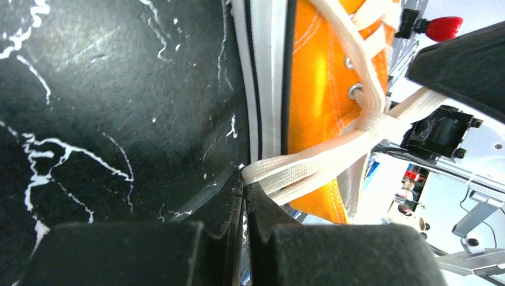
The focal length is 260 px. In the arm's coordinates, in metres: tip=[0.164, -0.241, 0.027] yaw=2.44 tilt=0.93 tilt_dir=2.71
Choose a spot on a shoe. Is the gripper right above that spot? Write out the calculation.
Shoe: pixel (316, 62)
Where the gripper would land: (224, 165)
Gap right in the picture ≈ 0.025 m
Gap up in the picture ≈ 0.065 m
Picture right, in the arm's axes = (cos(yaw), sin(yaw)) = (cos(2.44), sin(2.44)) = (-0.764, 0.645)
Picture up, in the arm's axes = (-sin(yaw), cos(yaw)) = (-0.645, -0.764)
Move = gap right × picture right + gap up × picture up = 0.025 × (-0.764, 0.645) + 0.065 × (-0.645, -0.764) = (-0.061, -0.034) m
Goal = tip + move = (0.164, -0.241) + (-0.061, -0.034) = (0.103, -0.275) m
Length of the move = √((-0.061)² + (-0.034)²) = 0.070 m
Lined up (within 0.02 m)? 0.070 ≥ 0.02, so no
